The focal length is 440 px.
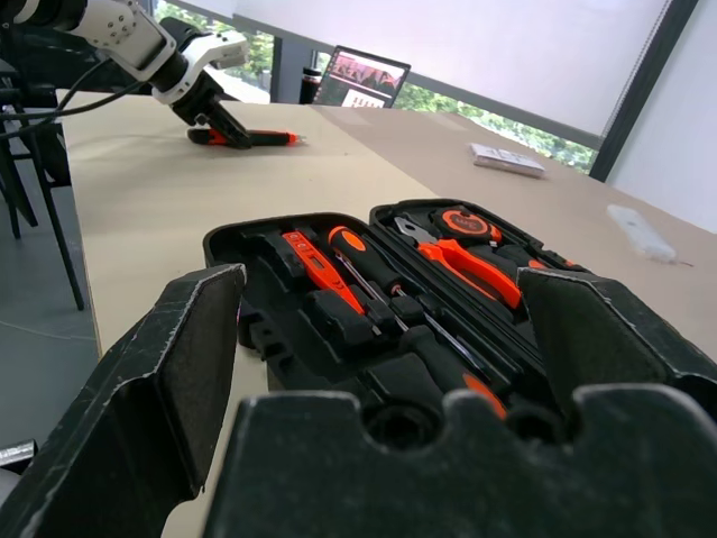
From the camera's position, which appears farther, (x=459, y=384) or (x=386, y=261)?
(x=386, y=261)

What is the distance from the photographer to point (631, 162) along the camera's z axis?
0.972m

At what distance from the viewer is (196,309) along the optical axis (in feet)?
0.232

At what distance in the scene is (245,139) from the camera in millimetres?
551

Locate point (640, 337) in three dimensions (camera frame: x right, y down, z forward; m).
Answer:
(0.040, 0.010, 0.063)

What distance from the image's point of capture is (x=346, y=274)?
32.9 centimetres

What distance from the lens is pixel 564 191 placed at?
0.720m

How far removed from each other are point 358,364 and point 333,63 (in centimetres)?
116.5

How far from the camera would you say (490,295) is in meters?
0.323

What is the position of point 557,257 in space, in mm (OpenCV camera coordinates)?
(179, -10, 401)

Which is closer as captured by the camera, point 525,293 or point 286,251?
point 525,293

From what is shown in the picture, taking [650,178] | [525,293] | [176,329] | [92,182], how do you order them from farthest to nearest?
[650,178] → [92,182] → [525,293] → [176,329]

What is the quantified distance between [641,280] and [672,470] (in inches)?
20.74

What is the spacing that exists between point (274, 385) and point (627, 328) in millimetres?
191

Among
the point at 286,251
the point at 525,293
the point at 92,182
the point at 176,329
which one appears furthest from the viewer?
the point at 92,182

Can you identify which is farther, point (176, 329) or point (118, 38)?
point (118, 38)

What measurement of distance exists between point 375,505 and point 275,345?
0.205 meters

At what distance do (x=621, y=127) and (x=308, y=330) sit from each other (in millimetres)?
962

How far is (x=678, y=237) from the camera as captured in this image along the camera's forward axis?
2.076ft

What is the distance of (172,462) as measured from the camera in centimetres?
6.4

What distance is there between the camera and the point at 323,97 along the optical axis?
1.274 m

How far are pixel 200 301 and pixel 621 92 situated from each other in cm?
116.7

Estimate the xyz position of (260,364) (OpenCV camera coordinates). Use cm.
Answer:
(-5.8, 5.7, 26.4)
